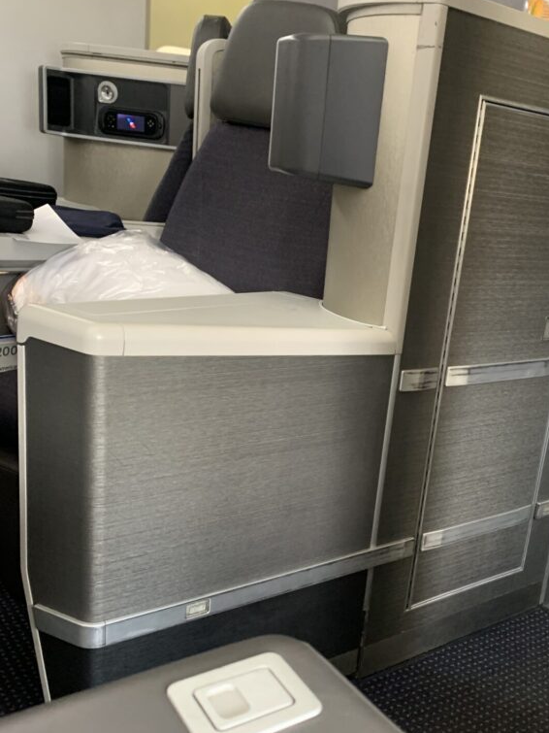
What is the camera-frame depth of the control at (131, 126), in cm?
210.7
